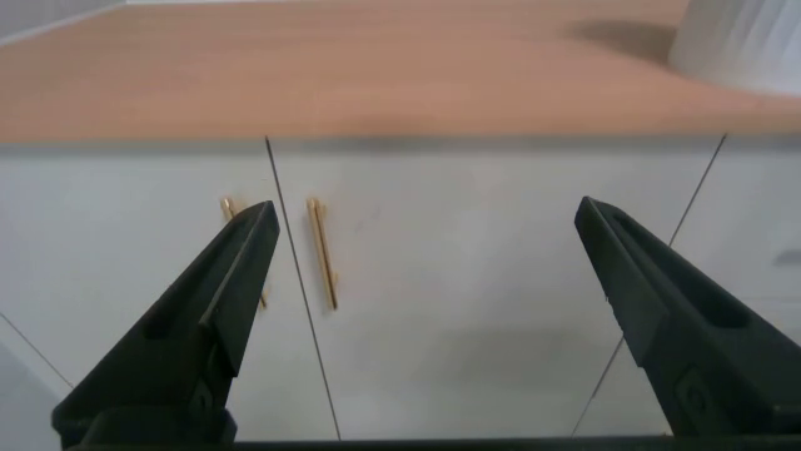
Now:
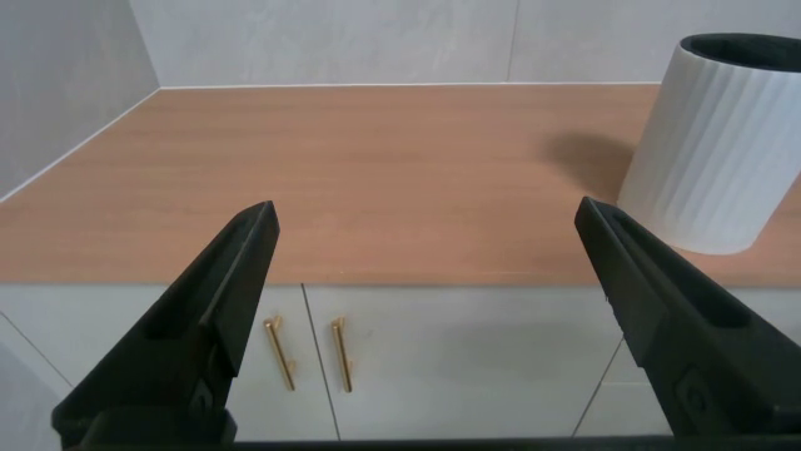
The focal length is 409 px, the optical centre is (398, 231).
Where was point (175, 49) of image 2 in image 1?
out of view
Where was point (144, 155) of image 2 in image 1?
[96, 51]
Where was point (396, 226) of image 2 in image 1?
[389, 82]
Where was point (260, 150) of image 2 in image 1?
[233, 43]
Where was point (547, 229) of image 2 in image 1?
[584, 80]
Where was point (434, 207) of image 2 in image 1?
[438, 69]
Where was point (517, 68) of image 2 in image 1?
out of view
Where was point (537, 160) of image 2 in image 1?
[561, 39]
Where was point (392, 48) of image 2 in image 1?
out of view
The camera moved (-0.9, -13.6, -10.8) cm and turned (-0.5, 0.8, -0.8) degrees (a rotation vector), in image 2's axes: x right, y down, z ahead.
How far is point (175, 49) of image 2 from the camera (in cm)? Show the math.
In image 1: out of view, so can't triangulate
Estimated depth: about 86.3 cm
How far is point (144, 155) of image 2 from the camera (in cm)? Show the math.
In image 1: (96, 51)
Lens distortion: small
Without the rotation = (96, 51) rotated by (0.5, -0.8, 0.8) degrees = (88, 40)
Shift in y = 40 - 155 = -115 px
Pixels from centre = 40 - 231 = -191 px
Depth = (focal length * move down - pixels from centre * move ahead) / shift = (409 * (-13.6) - (-191) * (-10.8)) / (-115) = (-5562.4 - 2062.8) / (-115) = -7625.2 / (-115) = 66.3 cm
